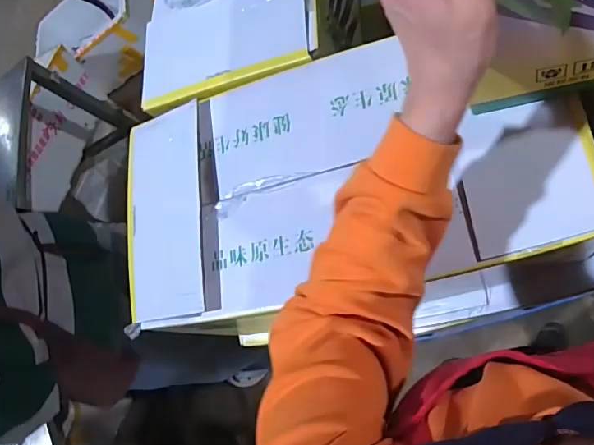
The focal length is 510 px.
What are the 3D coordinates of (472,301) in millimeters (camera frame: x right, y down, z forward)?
(256, 123, 718)

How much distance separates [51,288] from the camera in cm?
83.2

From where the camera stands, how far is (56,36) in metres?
2.216

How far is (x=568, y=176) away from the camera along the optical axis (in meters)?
0.438

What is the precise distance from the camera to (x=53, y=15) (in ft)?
6.928

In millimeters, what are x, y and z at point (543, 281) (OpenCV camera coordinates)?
(349, 93, 666)

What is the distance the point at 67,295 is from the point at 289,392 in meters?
0.678

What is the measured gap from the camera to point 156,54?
0.716m

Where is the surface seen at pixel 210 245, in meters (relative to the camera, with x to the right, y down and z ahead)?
(-0.105, 0.028, 0.599)

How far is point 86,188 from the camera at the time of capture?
6.140ft

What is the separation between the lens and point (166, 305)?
0.600m

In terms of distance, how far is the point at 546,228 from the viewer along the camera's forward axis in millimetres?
440

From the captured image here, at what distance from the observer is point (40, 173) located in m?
1.514
